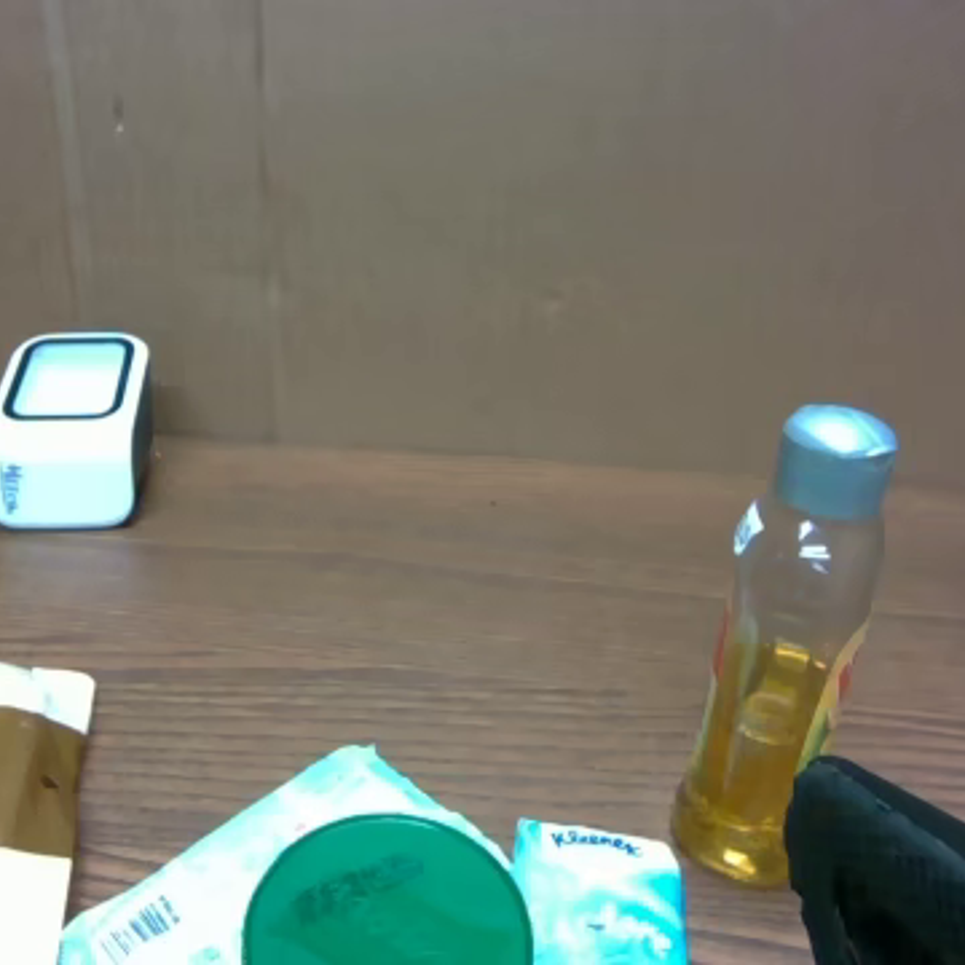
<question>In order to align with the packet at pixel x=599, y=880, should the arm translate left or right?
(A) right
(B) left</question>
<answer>A</answer>
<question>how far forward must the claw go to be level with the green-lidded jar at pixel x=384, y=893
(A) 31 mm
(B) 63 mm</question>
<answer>B</answer>
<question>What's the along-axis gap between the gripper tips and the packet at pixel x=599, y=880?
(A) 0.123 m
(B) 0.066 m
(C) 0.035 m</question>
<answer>A</answer>
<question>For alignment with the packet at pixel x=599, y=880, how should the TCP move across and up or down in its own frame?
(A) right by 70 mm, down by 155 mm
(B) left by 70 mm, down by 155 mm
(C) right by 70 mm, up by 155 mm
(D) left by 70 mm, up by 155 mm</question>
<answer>A</answer>
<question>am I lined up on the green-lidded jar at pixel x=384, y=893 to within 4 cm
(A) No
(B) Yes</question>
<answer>A</answer>
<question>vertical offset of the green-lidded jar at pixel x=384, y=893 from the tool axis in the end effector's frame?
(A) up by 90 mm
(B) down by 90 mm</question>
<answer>B</answer>
